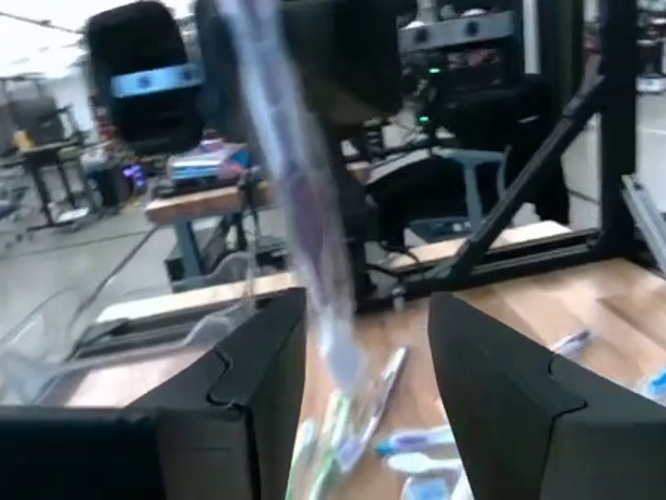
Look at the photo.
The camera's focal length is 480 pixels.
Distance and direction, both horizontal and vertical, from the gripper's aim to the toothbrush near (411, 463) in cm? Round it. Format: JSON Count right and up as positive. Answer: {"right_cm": 5, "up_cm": -22}
